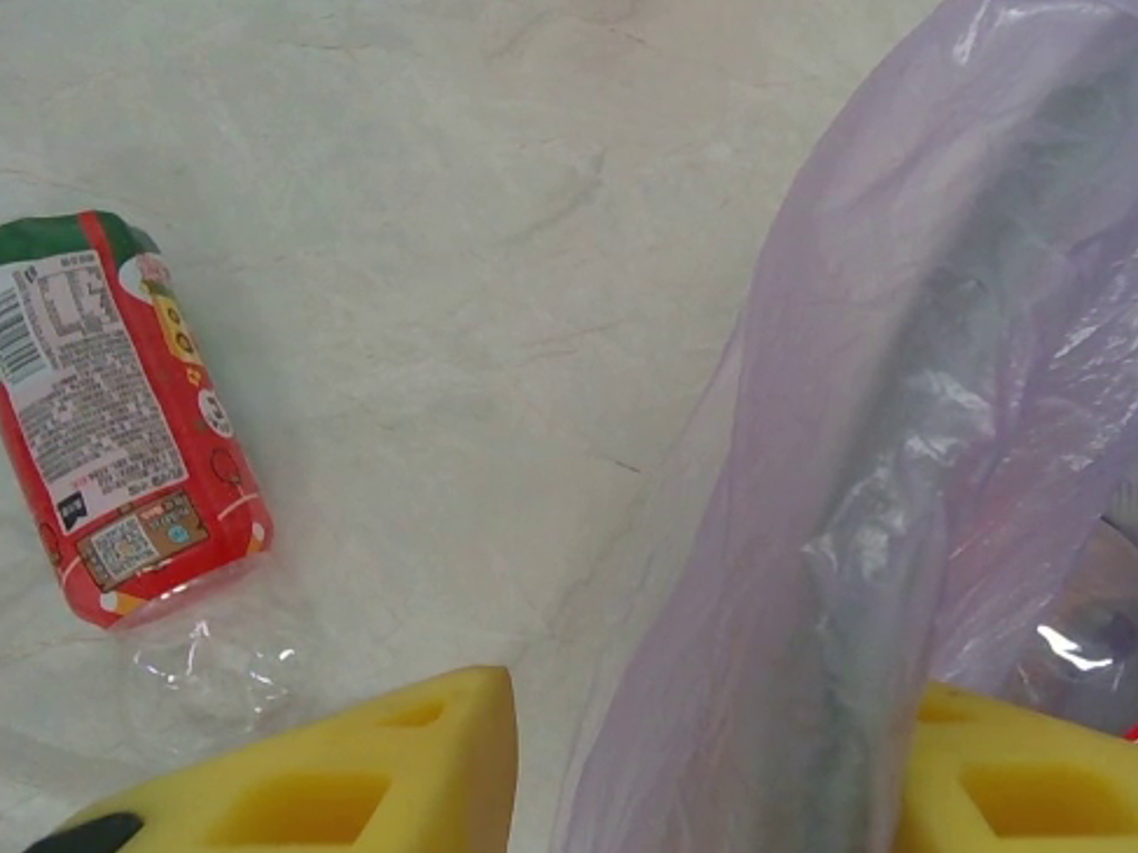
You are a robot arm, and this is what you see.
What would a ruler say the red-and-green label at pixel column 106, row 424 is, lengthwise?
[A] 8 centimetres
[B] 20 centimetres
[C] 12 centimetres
C
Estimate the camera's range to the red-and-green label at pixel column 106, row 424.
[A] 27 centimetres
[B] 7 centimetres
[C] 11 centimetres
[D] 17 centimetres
A
